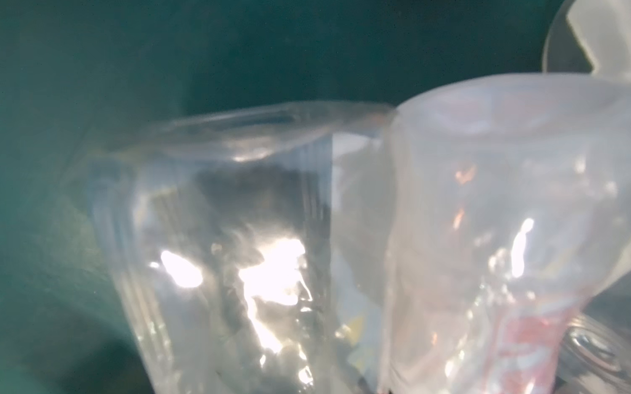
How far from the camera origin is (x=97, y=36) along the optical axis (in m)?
0.077

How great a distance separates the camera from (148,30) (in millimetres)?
80

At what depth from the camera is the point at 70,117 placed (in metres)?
0.082

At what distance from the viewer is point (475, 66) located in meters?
0.107

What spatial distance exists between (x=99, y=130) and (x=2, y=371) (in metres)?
0.114

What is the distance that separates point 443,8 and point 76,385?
0.204 meters

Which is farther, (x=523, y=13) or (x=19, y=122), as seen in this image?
(x=523, y=13)

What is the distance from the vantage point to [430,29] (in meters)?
0.100

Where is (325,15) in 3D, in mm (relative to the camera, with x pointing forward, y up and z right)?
(91, 52, 2)

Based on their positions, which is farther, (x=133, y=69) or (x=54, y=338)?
(x=54, y=338)

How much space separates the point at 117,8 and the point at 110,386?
0.145m

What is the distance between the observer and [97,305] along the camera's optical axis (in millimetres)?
104

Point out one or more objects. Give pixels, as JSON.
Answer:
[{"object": "red-labelled bottle", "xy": [498, 253]}, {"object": "clear bottle", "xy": [235, 244]}]

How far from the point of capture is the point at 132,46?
0.080m

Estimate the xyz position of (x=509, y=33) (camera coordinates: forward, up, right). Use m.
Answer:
(0.107, 0.052, 0.065)

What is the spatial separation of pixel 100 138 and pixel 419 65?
0.110m

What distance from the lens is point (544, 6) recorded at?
10.6cm
